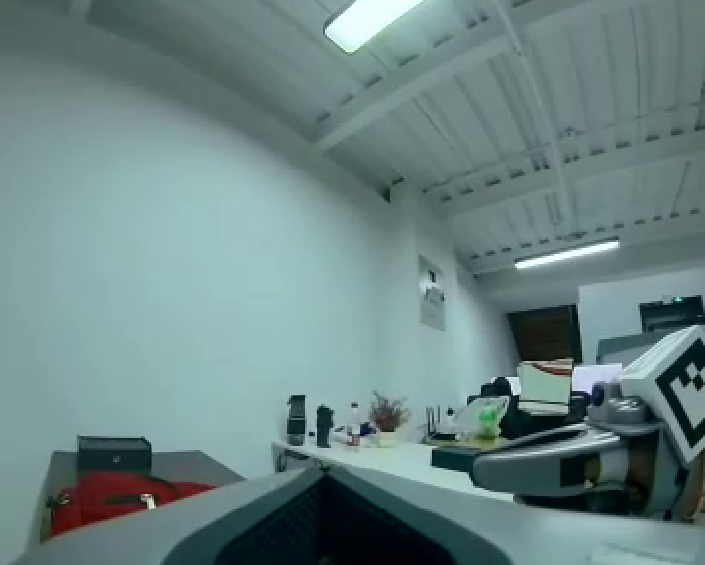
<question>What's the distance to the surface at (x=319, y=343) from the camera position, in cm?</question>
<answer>approx. 172.6 centimetres</answer>
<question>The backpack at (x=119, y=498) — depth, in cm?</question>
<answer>approx. 29.1 centimetres</answer>
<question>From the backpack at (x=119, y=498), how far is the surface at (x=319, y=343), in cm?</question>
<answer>approx. 144.3 centimetres</answer>
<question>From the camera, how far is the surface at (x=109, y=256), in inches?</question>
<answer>approx. 37.3 inches</answer>
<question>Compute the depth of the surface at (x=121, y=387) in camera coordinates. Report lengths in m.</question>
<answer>approx. 0.871 metres</answer>
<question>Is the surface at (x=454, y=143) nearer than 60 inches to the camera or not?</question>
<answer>no</answer>
